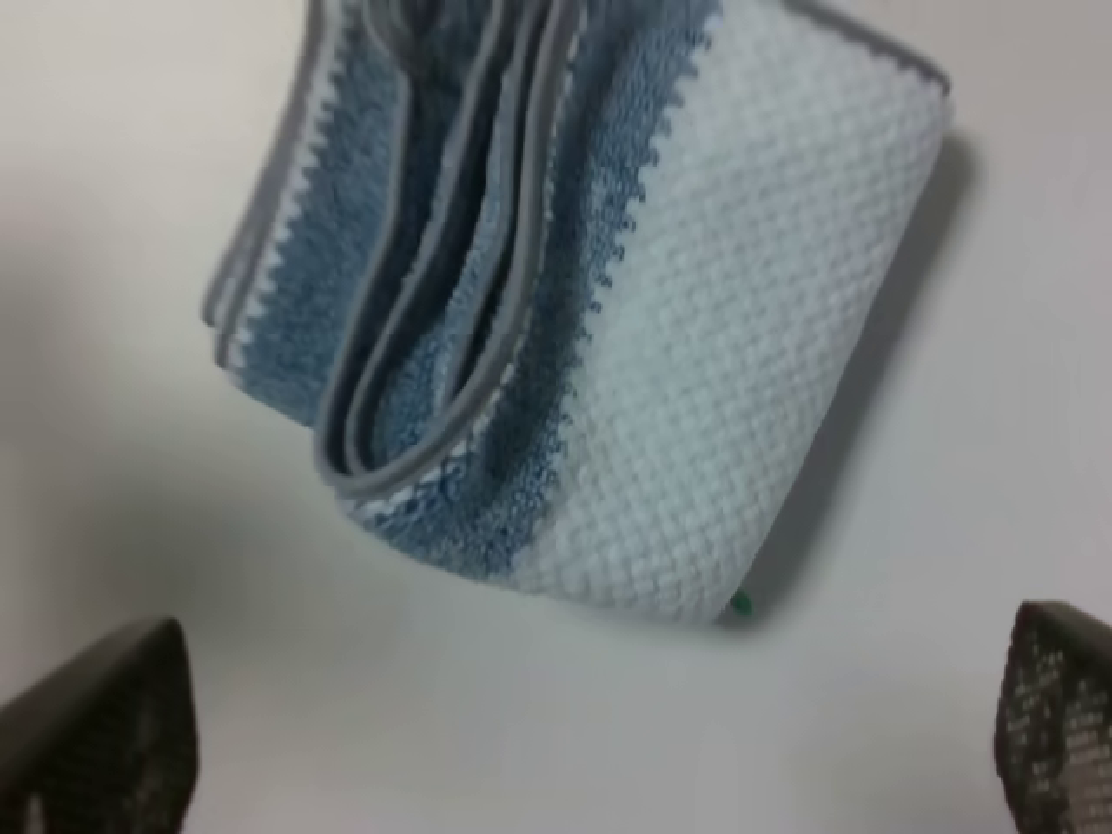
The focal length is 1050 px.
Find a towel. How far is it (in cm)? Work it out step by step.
Pixel: (558, 259)
Endpoints: (267, 163), (844, 361)
Size in the image = √((844 - 267)² + (361 - 163)²) = 610 px
Physical size ≈ 17.7 cm
Distance from the camera = focal length × physical size / size in the image = 1050 × 17.7 / 610 = 30.5 cm
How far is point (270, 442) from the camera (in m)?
0.367
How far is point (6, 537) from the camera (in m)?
0.373
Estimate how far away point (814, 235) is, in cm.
29.8
